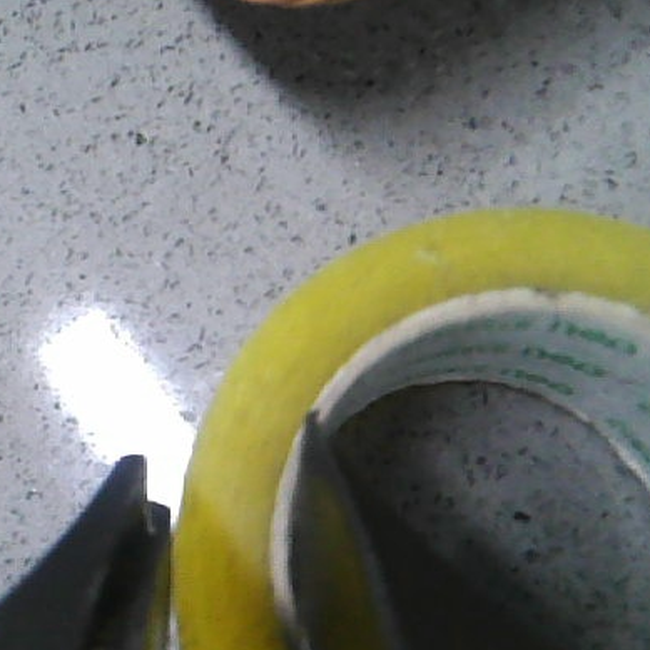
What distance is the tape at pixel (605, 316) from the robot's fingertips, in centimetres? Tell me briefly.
Roughly 6.0 centimetres.
